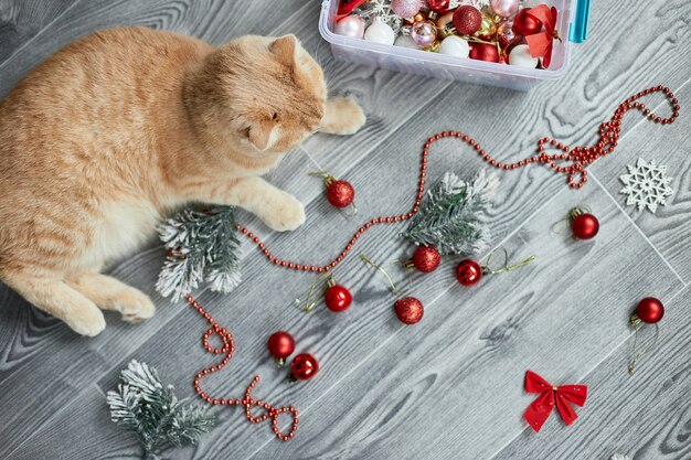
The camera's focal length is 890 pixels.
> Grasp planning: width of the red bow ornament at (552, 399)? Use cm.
approx. 6.6 cm
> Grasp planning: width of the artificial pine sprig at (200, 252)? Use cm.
approx. 10.3 cm
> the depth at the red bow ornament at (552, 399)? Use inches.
approx. 39.4 in
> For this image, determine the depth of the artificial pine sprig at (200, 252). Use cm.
approx. 98.0 cm
